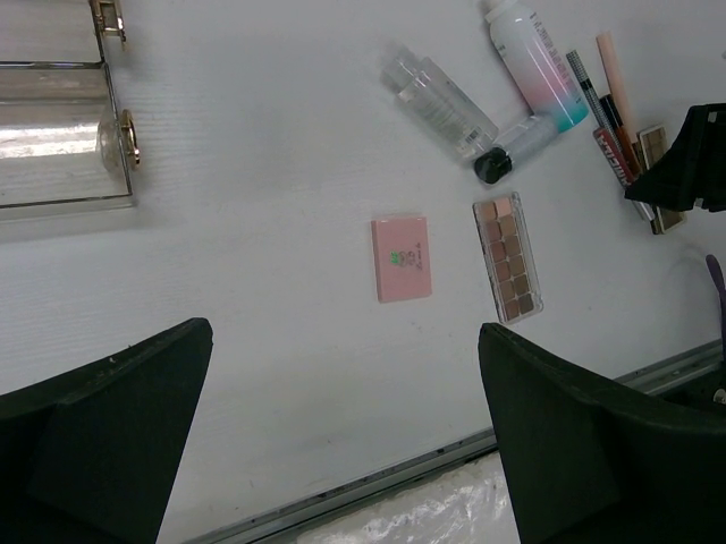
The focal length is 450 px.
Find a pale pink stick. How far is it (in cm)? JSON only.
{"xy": [606, 44], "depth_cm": 49.9}
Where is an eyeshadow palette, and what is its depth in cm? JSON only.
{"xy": [500, 220], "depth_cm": 44.8}
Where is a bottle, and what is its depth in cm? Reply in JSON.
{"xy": [523, 42], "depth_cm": 41.2}
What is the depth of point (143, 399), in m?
0.10
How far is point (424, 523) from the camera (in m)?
0.43
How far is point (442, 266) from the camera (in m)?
0.43
